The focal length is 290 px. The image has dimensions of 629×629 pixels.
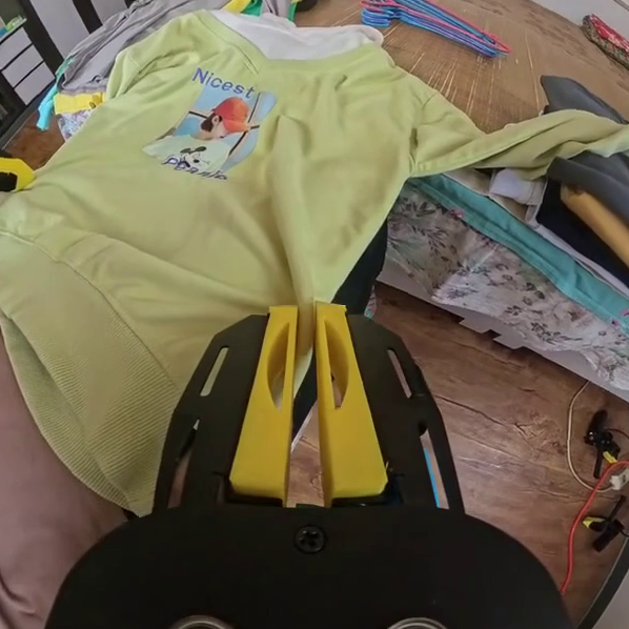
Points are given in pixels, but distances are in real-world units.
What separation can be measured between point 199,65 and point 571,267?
686mm

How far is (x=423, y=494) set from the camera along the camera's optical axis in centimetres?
5.6

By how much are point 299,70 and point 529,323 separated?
0.650 meters

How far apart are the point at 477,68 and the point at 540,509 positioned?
1.309m

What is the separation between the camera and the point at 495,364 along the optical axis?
850mm

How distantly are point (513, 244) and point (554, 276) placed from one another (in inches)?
3.42

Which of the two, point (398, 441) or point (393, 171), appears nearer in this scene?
point (398, 441)

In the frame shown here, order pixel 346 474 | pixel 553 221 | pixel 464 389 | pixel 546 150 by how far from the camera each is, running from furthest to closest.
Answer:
pixel 464 389 → pixel 553 221 → pixel 546 150 → pixel 346 474

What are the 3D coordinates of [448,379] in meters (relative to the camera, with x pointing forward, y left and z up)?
(0.845, -0.416, -0.201)

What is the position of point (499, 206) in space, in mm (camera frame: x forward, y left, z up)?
(346, -257, 148)

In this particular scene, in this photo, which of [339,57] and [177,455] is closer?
[177,455]

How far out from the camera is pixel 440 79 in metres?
0.418

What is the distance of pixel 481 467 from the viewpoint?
0.765m

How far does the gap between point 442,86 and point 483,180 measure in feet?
0.782

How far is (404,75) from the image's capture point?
15.17 inches

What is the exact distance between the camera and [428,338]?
0.882 metres

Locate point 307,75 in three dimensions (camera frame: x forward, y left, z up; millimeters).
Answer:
(381, 10, 385)

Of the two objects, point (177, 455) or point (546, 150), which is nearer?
point (177, 455)

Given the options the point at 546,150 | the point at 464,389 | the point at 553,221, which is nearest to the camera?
the point at 546,150

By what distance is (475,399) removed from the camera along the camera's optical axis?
82.4cm

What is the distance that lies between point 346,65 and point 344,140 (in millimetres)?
207

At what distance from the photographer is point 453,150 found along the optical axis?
11.74 inches

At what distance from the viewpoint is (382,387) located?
0.082 m
